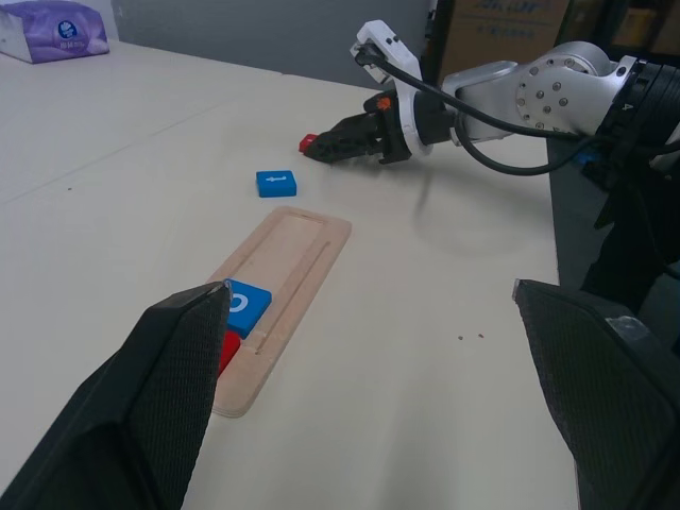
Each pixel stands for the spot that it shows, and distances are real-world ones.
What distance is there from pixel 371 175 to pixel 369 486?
28.1cm

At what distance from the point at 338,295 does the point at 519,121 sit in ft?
0.642

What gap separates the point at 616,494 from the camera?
0.067 metres

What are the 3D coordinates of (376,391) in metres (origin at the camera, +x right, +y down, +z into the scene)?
(0.018, 0.064, 0.200)

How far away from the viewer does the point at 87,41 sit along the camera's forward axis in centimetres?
63.6

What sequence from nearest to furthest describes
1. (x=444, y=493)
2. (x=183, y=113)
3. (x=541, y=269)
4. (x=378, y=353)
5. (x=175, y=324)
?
(x=175, y=324), (x=444, y=493), (x=378, y=353), (x=541, y=269), (x=183, y=113)

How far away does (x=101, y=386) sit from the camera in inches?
2.40

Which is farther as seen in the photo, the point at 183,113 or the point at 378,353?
the point at 183,113

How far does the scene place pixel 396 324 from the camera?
23.8 centimetres

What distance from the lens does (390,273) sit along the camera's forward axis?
27.6 centimetres

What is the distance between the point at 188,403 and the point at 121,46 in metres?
0.837

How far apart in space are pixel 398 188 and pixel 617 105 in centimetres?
17.0

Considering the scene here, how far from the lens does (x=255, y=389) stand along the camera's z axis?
0.192 m

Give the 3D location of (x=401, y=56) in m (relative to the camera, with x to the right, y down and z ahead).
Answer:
(0.049, -0.161, 0.336)

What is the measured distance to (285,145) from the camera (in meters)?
0.429

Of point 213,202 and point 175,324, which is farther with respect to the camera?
point 213,202

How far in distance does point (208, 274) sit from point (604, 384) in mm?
226

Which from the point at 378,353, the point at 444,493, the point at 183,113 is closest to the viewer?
the point at 444,493

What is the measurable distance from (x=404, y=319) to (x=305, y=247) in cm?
8.6

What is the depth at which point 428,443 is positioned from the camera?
181 millimetres

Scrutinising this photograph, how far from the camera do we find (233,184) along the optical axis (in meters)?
0.354

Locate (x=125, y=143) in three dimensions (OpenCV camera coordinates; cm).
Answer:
(-20.5, -10.8, 40.1)

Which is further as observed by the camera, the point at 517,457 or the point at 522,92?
the point at 522,92
